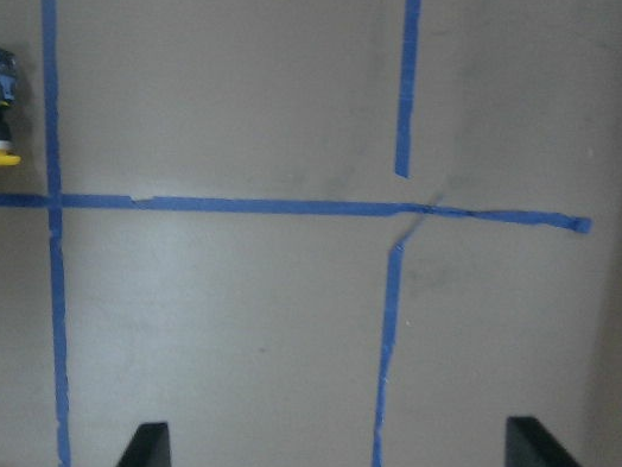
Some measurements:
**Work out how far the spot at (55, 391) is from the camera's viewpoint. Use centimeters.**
41.3 cm.

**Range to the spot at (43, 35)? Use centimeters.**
36.5 cm.

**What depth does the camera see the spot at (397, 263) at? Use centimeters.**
40.1 cm.

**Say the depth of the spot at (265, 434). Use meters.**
0.424 m.

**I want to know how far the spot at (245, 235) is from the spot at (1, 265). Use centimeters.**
17.9 cm.

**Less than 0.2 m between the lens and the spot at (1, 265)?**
No.

